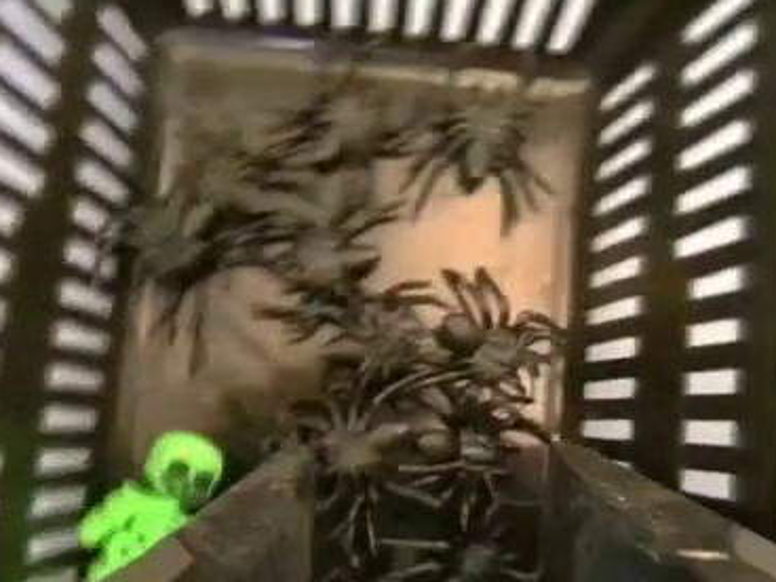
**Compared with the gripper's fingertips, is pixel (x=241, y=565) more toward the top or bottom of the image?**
bottom

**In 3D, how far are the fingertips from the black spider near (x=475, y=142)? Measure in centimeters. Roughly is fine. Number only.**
7

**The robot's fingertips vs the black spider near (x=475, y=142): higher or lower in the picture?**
lower

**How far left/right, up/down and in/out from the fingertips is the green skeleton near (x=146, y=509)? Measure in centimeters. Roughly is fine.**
5 left, 1 down, 1 forward

